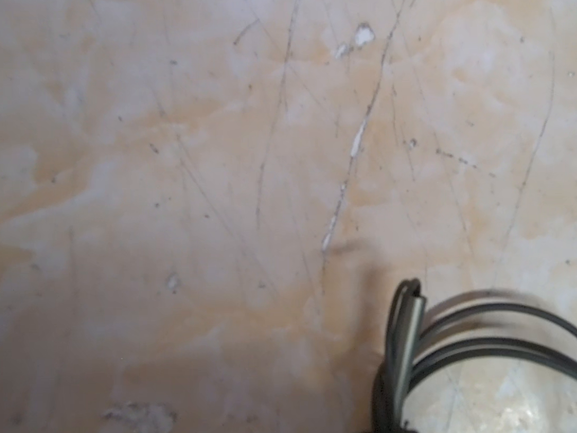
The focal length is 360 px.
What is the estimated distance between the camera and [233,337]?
0.101 m

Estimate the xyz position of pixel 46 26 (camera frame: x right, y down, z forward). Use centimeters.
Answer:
(-6.2, -4.7, 12.1)

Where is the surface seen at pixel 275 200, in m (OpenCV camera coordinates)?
(-0.002, -0.004, 0.107)

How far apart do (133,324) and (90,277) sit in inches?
0.61

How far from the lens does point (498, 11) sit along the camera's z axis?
114 mm

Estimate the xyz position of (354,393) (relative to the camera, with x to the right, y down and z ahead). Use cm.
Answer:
(1.8, 4.6, 9.5)

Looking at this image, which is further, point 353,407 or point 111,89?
point 111,89

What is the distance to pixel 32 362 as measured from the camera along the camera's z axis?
0.343 ft

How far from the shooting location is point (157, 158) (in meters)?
0.112

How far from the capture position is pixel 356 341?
0.322ft

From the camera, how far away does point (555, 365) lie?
0.088 meters

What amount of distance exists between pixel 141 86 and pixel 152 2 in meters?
0.024

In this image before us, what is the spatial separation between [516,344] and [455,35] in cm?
9.5

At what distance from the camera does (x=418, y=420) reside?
9.1 centimetres

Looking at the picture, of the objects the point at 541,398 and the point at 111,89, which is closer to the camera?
the point at 541,398

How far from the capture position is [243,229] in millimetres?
107

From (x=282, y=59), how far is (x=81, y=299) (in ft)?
0.269

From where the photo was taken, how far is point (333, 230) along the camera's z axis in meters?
0.105

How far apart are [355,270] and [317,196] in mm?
23

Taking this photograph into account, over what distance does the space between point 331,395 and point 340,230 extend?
44 millimetres
